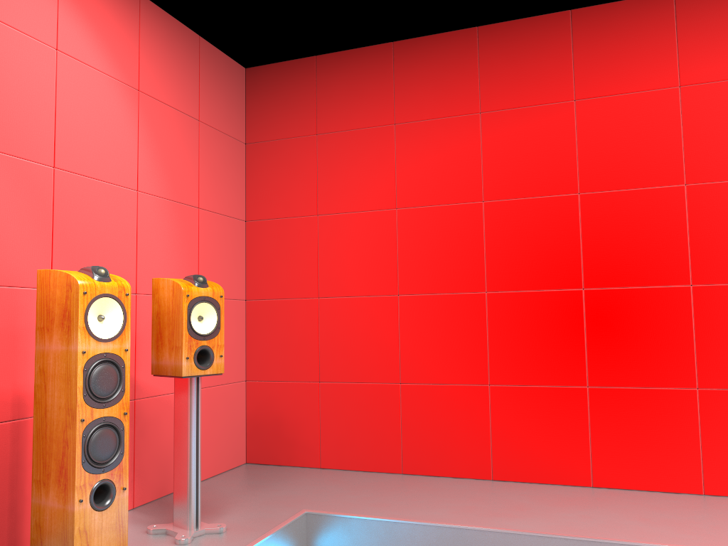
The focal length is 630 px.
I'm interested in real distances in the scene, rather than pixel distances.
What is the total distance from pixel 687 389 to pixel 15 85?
3.24m

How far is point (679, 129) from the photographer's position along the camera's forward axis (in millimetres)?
3149

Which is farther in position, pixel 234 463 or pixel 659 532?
pixel 234 463

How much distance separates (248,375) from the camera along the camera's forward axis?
391 centimetres

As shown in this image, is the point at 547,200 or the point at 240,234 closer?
the point at 547,200

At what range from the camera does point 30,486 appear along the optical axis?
241 cm

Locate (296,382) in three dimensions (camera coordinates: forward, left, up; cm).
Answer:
(379, 41, -66)

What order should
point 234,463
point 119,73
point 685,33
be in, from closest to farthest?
point 119,73, point 685,33, point 234,463

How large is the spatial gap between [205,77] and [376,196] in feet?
3.94

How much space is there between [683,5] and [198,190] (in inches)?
107

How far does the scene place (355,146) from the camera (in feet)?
12.3

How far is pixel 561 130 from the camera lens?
11.0 ft

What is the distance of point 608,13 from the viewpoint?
3.31m

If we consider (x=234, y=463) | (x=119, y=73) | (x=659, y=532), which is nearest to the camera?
(x=659, y=532)

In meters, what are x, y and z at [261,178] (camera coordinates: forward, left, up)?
(3.97, 0.65, 0.59)

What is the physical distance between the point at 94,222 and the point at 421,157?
178 centimetres

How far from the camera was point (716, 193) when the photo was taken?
307 cm

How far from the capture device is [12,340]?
237 cm

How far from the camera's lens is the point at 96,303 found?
2.08m

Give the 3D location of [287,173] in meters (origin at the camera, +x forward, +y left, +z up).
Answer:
(3.91, 0.47, 0.61)

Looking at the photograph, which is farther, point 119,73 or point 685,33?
point 685,33

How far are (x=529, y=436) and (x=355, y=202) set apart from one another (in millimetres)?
1626

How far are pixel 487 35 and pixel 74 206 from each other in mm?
2345
